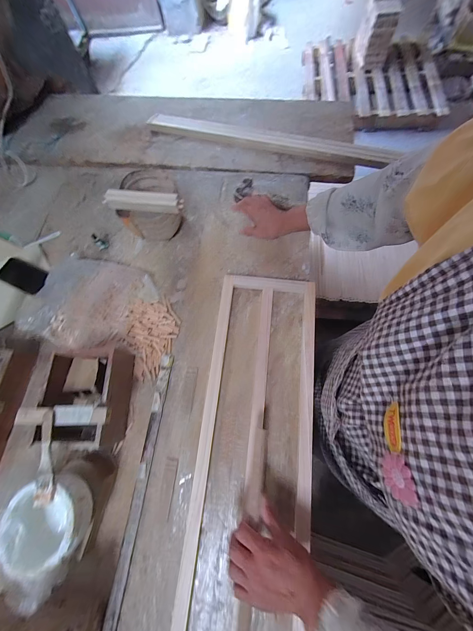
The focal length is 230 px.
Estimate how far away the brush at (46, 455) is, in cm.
40.0
